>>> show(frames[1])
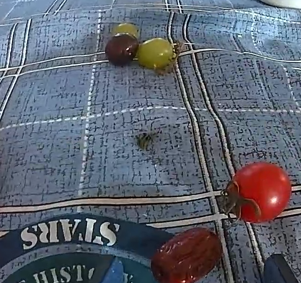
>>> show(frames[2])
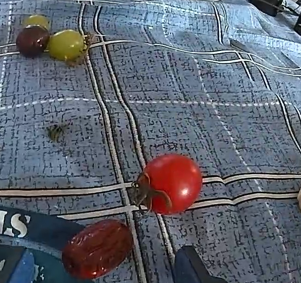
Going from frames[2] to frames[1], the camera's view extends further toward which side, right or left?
Left
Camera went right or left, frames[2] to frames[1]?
Left
